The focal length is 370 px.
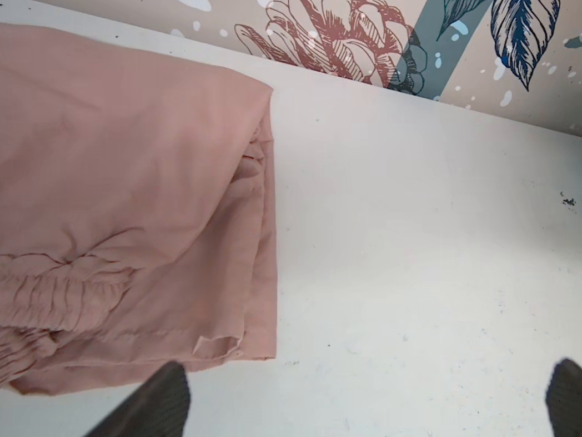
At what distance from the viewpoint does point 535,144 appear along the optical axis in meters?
0.527

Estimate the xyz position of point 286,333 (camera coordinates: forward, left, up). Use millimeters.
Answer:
(332, 0, -87)

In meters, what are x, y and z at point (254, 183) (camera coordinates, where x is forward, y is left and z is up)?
(0.354, 0.031, 0.031)

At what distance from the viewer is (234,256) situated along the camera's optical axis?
1.018ft

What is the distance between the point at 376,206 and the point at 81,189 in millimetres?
264

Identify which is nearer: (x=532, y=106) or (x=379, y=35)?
(x=379, y=35)

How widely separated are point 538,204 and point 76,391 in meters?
0.520

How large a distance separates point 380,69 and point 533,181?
270 millimetres

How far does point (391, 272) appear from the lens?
14.78 inches

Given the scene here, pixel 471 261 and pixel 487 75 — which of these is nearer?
pixel 471 261

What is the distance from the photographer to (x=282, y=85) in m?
0.459

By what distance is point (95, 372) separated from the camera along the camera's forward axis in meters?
0.294

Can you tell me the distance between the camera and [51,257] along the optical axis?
28.4 cm

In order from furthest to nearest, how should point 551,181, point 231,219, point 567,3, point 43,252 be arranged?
point 551,181 > point 567,3 > point 231,219 > point 43,252

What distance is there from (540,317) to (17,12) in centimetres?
62.8

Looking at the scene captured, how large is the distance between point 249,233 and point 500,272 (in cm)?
28.7

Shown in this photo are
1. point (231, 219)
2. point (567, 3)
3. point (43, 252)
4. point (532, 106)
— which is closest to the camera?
point (43, 252)

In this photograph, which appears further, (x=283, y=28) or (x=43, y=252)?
(x=283, y=28)

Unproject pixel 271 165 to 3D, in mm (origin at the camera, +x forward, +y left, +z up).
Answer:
(392, 17, 51)

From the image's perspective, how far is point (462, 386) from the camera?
33.8 cm

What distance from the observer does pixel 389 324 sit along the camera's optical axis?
35.1 cm

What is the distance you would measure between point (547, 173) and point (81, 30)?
0.621 metres

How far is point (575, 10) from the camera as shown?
0.407 metres
